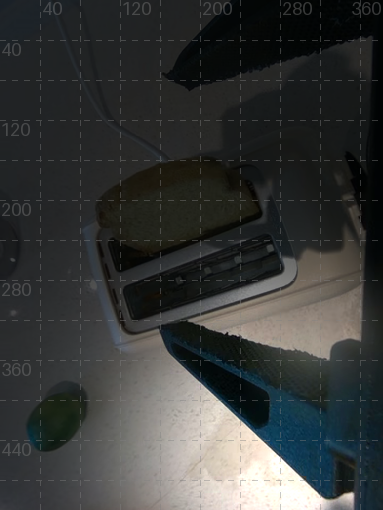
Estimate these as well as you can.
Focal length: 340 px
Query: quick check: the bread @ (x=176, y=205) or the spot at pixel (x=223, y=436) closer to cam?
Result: the bread @ (x=176, y=205)
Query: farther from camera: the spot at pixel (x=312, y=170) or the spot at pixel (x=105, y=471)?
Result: the spot at pixel (x=105, y=471)
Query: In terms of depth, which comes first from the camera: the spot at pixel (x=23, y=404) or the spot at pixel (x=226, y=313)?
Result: the spot at pixel (x=226, y=313)
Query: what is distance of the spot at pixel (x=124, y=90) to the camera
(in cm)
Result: 46.9 centimetres
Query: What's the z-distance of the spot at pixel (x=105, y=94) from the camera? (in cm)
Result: 48.0 centimetres
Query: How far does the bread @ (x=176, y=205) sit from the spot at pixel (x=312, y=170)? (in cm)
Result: 9.8 centimetres
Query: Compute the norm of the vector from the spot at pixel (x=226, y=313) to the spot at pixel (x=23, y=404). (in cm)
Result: 44.0 centimetres
